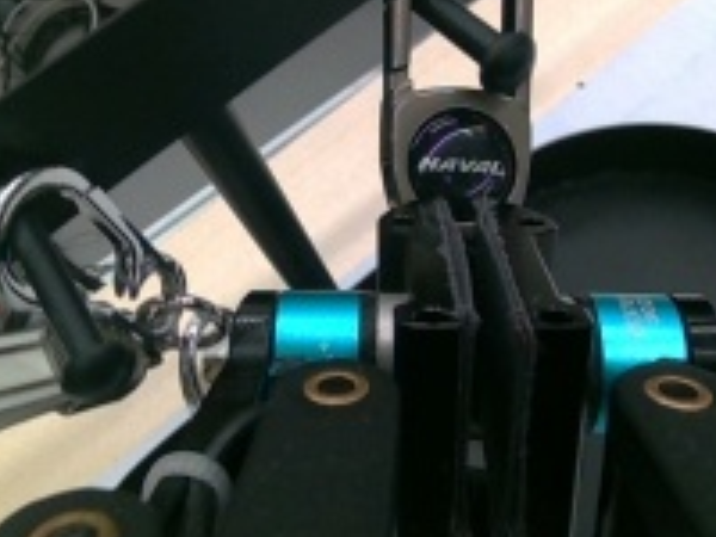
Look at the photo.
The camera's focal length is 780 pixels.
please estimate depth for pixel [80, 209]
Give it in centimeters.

11.8 cm

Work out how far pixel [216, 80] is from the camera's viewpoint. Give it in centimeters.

12.5 cm

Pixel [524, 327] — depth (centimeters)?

8.2 cm

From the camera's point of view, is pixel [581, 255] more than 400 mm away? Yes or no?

no

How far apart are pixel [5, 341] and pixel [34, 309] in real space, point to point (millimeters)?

23 mm

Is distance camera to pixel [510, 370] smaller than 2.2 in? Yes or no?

no

